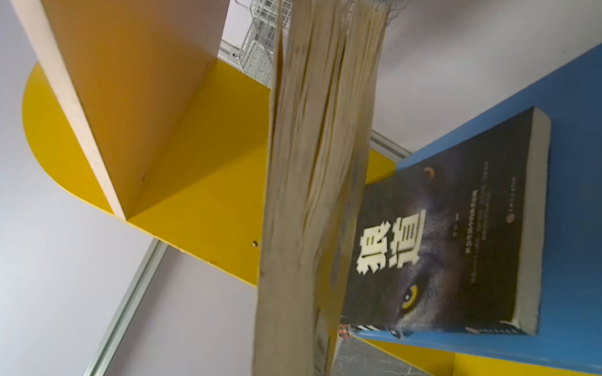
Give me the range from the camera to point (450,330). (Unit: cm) 26.1 cm
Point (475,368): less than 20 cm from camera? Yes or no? no
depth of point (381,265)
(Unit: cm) 36.0 cm
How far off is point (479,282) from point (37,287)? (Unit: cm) 68.7 cm
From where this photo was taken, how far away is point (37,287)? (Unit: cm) 62.2 cm
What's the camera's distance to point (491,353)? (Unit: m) 0.235 m
